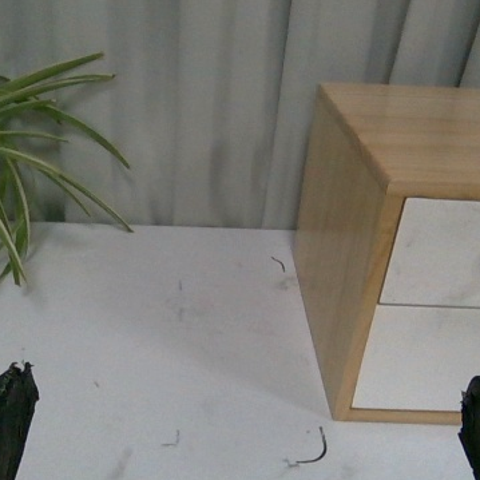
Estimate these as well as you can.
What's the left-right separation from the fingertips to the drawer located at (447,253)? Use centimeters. The arm's lateral step to align the jaws with the drawer located at (447,253) is 15.6 centimetres right.
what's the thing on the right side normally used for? It's a small drawer unit, normally used for storing small items.
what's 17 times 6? 17 times 6 is 102.
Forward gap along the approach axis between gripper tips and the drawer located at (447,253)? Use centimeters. The approach depth from the fingertips to the drawer located at (447,253) is about 22.2 centimetres.
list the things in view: plant leaves, wooden drawer unit, white surface, grey curtain-like backdrop, dark gripper tips
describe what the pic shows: A wooden cabinet with white drawer fronts sits on a marked white surface, with long green leaves at the left and a pale grey, folded backdrop behind.
